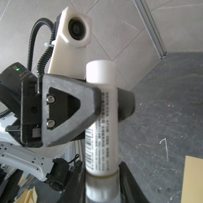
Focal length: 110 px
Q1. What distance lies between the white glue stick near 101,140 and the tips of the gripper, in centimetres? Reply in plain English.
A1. The Euclidean distance from the gripper fingertips to the white glue stick near 101,140 is 3.1 centimetres.

